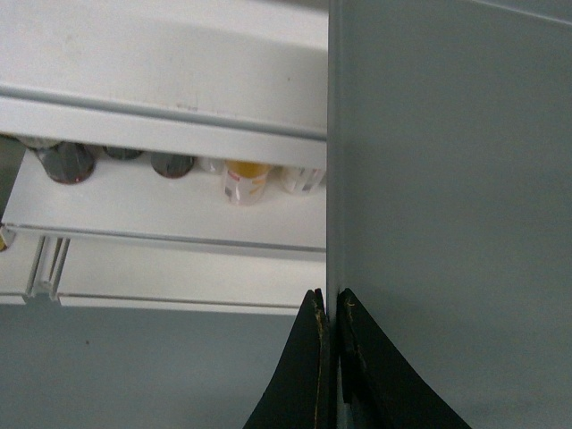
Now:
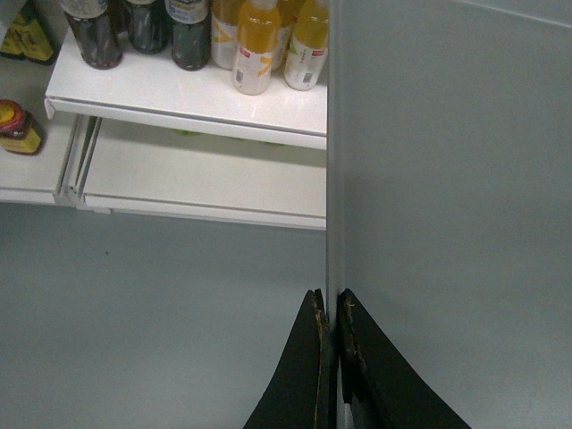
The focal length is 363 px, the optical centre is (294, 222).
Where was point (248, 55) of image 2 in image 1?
[238, 179]
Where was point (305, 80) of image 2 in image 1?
[304, 189]
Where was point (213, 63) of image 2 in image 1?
[198, 167]
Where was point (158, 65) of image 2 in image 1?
[136, 174]
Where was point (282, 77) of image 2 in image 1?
[279, 181]
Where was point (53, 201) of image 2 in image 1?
[23, 302]
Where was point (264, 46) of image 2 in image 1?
[255, 170]
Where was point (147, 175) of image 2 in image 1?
[130, 269]
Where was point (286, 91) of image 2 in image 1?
[284, 197]
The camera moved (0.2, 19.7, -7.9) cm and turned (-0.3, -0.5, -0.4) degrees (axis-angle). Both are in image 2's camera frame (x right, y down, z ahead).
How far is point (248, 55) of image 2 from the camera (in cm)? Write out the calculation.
In image 1: (238, 179)
Lens distortion: small
Without the rotation = (238, 179) rotated by (0.3, 0.5, 0.4) degrees = (242, 177)
Disparity in y = 177 - 55 = 122 px
Pixels from centre = 177 - 222 = -45 px
Depth = (focal length * move down - pixels from centre * move ahead) / disparity = (363 * 19.7 - (-45) * (-7.9)) / 122 = (7151.1 - 355.5) / 122 = 6795.6 / 122 = 55.7 cm
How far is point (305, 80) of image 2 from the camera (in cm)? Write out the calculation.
In image 1: (304, 189)
Lens distortion: small
Without the rotation = (304, 189) rotated by (0.3, 0.5, 0.4) degrees = (307, 187)
Disparity in y = 187 - 80 = 107 px
Pixels from centre = 187 - 222 = -35 px
Depth = (focal length * move down - pixels from centre * move ahead) / disparity = (363 * 19.7 - (-35) * (-7.9)) / 107 = (7151.1 - 276.5) / 107 = 6874.6 / 107 = 64.2 cm
